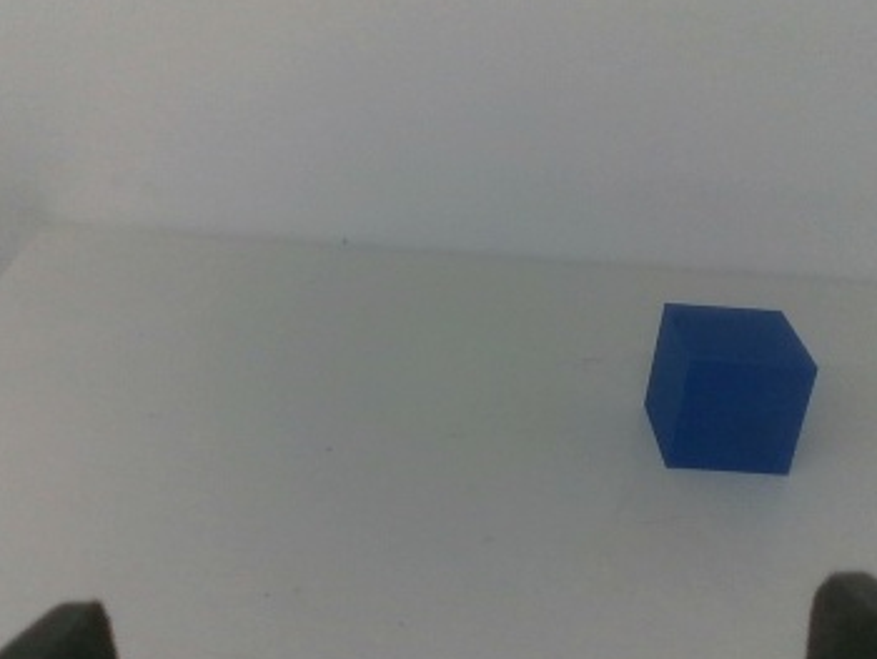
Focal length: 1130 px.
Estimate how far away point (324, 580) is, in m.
0.391
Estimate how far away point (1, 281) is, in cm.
58.9
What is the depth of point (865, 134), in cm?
61.5
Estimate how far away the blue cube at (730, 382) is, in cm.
47.1
